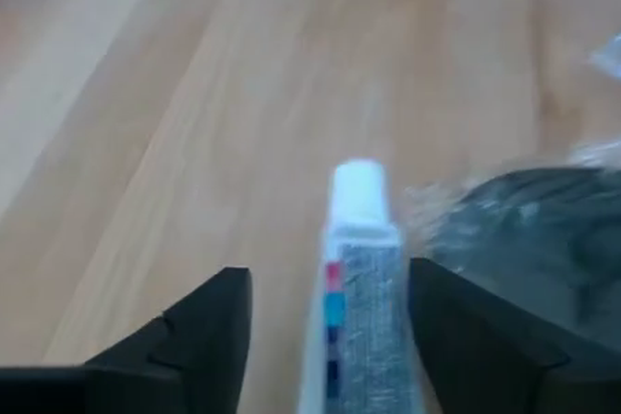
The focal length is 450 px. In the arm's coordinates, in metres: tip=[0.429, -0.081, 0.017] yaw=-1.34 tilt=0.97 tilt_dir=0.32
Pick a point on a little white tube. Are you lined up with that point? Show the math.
Little white tube: pixel (362, 287)
Spot straight below the gripper: (326, 275)
Error right in the image: about 0.008 m
Error up in the image: about -0.005 m
Image right, in the arm's axes = (cos(yaw), sin(yaw)) = (cos(-1.34), sin(-1.34)) = (0.229, -0.973)
Image up, in the arm's axes = (-sin(yaw), cos(yaw)) = (0.973, 0.229)
Move = error right * image right + error up * image up = 0.008 * (0.229, -0.973) + (-0.005) * (0.973, 0.229) = (-0.003, -0.009) m
Goal = tip + move = (0.429, -0.081) + (-0.003, -0.009) = (0.426, -0.090) m
Distance to move = sqrt((-0.003)^2 + (-0.009)^2) = 0.009 m
Lined up (within 0.02 m)? 0.009 < 0.02, so yes
